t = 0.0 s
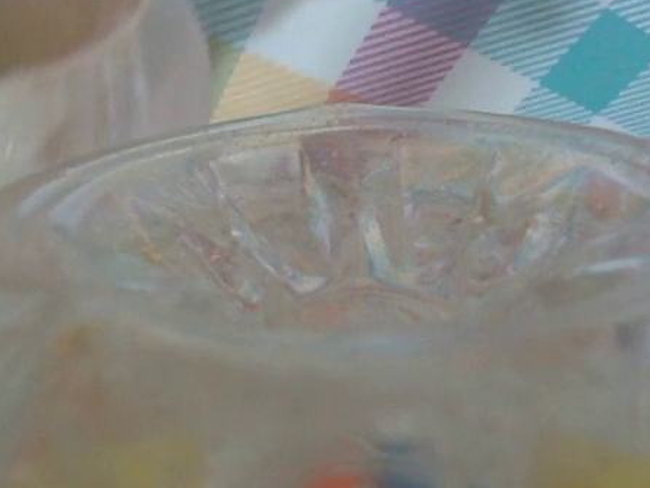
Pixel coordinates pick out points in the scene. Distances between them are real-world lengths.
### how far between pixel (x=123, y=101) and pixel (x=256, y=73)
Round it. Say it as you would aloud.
Thirty-two centimetres

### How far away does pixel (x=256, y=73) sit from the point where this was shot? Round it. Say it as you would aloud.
Fifty-one centimetres

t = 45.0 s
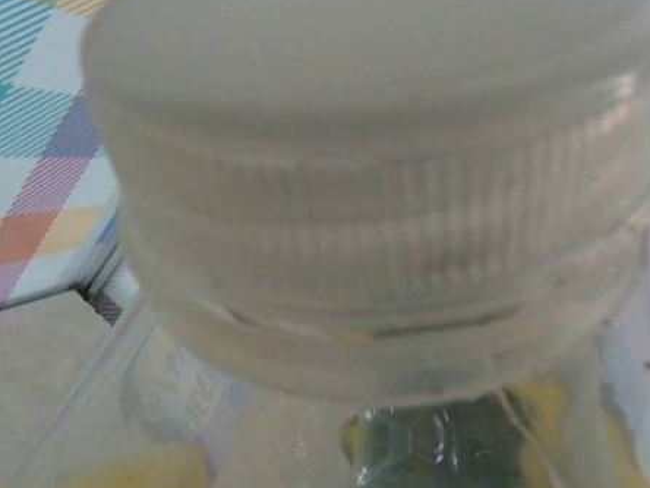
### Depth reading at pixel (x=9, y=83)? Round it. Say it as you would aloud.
Fifty-seven centimetres

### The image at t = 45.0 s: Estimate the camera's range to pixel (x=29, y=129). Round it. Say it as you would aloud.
Sixty-three centimetres

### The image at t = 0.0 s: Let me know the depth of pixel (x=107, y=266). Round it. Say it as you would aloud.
Fourteen centimetres

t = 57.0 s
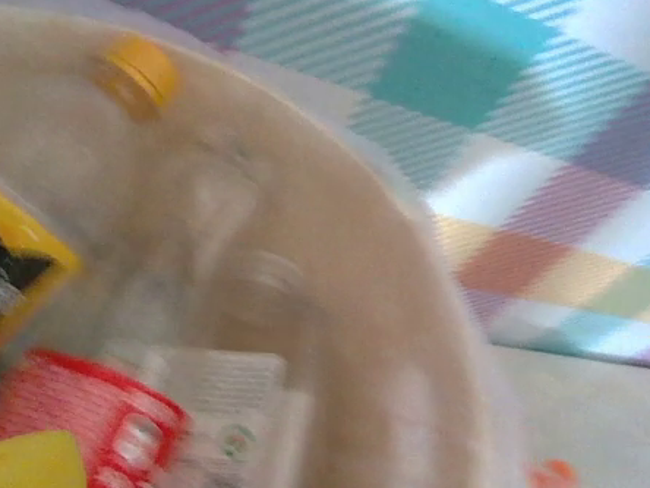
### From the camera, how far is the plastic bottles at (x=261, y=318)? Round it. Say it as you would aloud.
Twenty-eight centimetres

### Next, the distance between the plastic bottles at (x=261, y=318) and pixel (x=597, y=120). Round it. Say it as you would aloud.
Twenty-eight centimetres

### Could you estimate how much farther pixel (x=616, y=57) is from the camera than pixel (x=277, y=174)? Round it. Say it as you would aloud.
Nine centimetres

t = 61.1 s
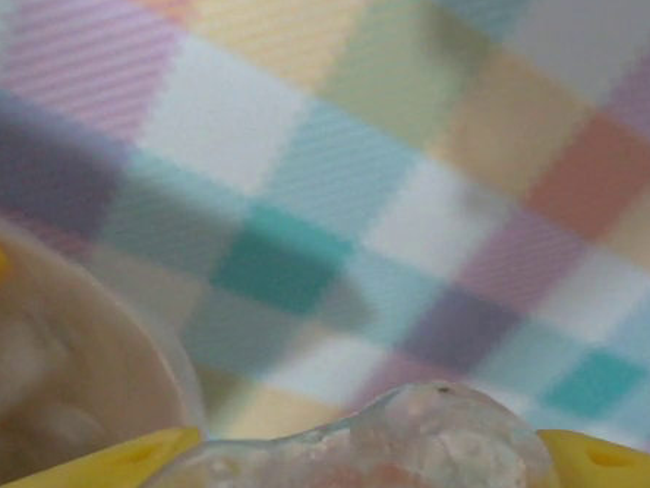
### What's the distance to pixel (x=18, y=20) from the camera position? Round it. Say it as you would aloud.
Thirty-four centimetres

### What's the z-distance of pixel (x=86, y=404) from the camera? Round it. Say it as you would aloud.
Thirty-five centimetres

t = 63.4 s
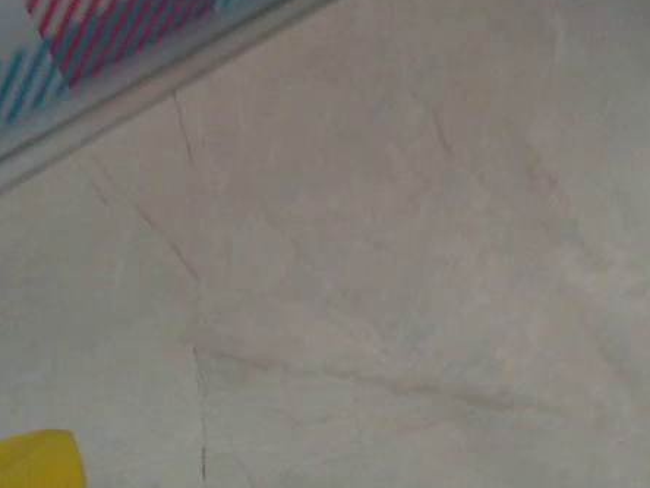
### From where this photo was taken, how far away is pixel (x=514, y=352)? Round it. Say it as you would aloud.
Nineteen centimetres

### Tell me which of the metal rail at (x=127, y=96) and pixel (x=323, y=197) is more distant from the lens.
The metal rail at (x=127, y=96)

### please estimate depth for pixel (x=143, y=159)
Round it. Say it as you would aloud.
Twenty-two centimetres

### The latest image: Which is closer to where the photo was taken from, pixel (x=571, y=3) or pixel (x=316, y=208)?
Pixel (x=316, y=208)

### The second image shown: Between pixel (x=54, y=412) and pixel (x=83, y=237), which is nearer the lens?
Pixel (x=54, y=412)

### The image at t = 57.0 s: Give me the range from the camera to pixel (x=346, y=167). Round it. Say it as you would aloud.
Twenty-five centimetres

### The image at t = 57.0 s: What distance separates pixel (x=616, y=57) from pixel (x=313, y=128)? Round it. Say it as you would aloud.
Twenty-three centimetres

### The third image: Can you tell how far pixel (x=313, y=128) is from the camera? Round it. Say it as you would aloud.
Twenty-five centimetres

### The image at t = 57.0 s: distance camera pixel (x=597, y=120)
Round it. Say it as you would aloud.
Forty centimetres

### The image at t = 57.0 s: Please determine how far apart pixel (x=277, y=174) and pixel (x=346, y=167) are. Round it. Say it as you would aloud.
Four centimetres

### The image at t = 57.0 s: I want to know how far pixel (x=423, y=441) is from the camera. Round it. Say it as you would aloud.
Twenty-one centimetres

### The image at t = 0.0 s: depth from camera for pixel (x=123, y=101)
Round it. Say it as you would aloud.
Twenty centimetres

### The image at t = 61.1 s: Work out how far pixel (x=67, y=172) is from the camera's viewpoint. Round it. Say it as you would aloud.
Forty centimetres

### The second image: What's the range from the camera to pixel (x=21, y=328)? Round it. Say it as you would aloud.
Eighty-one centimetres

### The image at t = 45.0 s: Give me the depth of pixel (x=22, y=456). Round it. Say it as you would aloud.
Sixty-six centimetres

